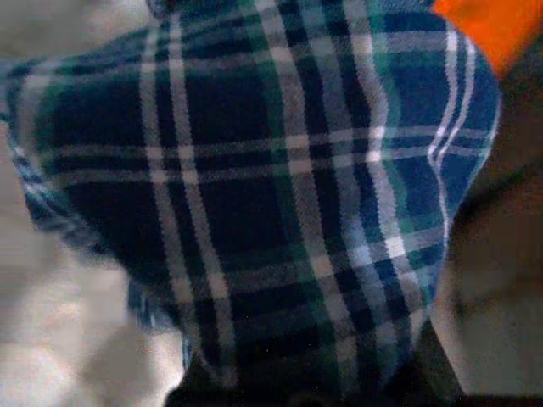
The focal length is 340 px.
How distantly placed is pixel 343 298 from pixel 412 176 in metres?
0.03

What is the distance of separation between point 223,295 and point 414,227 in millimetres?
38

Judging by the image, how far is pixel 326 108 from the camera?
6.2 cm

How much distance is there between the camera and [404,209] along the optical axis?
0.211ft

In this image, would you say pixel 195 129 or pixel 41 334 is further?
pixel 41 334

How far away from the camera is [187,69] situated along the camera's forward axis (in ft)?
0.21

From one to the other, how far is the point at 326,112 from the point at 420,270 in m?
0.04

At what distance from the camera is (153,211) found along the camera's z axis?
2.46 inches

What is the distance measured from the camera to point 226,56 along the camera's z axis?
0.06 m

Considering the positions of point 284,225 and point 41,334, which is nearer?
point 284,225

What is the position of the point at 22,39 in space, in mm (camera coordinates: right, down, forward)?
(-632, -403, 867)

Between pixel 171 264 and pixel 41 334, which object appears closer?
pixel 171 264

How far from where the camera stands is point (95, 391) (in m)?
0.57

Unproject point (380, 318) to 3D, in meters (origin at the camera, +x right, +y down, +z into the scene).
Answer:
(0.020, 0.022, 0.063)

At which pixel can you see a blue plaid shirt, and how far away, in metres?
(264,187), 0.062 metres

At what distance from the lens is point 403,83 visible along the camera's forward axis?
6.3 centimetres

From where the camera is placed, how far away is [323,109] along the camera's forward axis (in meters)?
0.06

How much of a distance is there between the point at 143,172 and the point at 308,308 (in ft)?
0.13
